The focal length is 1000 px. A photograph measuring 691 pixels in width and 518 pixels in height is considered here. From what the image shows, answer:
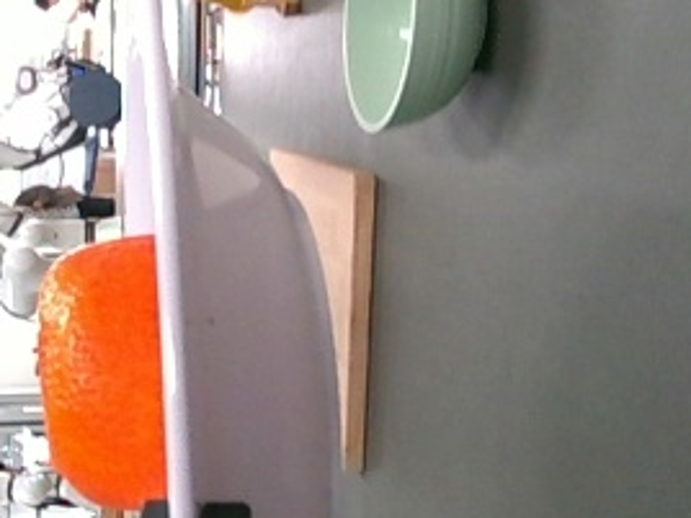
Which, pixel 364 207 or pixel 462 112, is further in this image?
pixel 364 207

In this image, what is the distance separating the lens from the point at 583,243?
1.538ft

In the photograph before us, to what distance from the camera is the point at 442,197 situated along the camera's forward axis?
2.083ft

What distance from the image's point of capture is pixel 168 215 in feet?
0.544

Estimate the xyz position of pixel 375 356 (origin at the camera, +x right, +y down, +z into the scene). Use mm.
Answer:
(21, 74, 767)

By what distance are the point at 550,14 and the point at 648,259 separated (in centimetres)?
14.4

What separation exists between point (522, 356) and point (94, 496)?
1.130ft

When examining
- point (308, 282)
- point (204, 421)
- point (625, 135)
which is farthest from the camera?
point (625, 135)

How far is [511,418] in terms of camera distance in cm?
54.2

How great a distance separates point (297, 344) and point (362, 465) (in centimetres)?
63.5

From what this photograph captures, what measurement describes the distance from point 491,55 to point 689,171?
0.192 m

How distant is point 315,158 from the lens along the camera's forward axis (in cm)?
92.8

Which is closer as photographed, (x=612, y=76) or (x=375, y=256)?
(x=612, y=76)

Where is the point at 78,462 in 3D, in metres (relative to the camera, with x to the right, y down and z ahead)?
(-0.058, 0.044, 0.215)

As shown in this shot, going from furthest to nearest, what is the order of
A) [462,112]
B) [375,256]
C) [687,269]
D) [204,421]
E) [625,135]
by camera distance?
[375,256], [462,112], [625,135], [687,269], [204,421]

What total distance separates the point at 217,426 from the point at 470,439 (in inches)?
17.70

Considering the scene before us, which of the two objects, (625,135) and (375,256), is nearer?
(625,135)

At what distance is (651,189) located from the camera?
41.8 centimetres

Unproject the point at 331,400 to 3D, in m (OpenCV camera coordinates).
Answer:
(-0.003, 0.025, 0.182)

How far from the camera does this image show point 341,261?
0.802 m

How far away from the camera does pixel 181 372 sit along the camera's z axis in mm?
158

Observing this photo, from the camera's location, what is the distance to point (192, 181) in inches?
7.05

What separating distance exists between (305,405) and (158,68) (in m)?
0.067
